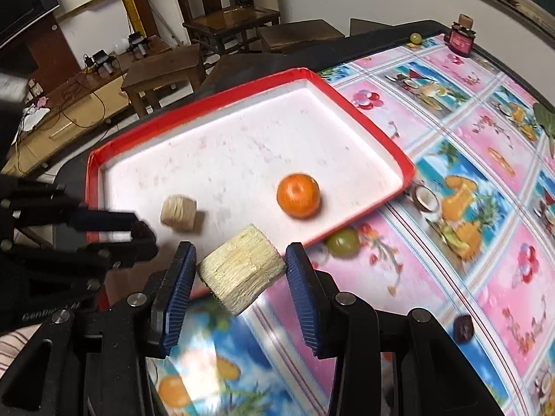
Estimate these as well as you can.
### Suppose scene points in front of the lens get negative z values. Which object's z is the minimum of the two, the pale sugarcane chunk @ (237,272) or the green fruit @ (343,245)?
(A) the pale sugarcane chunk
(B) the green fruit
(B) the green fruit

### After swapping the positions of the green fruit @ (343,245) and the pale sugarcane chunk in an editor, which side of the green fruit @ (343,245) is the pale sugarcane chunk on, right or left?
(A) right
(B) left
(A) right

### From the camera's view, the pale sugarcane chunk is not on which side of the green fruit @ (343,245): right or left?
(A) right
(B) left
(A) right

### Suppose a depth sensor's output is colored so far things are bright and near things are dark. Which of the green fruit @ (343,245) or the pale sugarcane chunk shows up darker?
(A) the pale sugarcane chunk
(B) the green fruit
(A) the pale sugarcane chunk

